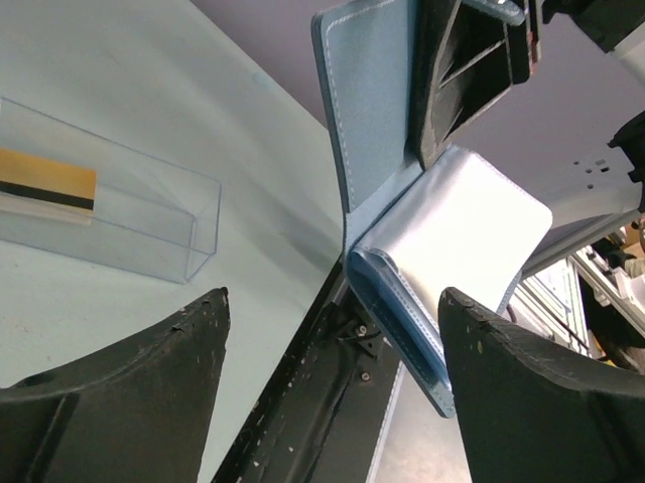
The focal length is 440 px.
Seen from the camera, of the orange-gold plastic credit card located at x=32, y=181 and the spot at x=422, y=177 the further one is the orange-gold plastic credit card located at x=32, y=181.
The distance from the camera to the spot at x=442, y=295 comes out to 14.0 cm.
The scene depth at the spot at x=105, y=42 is 55.5 cm.
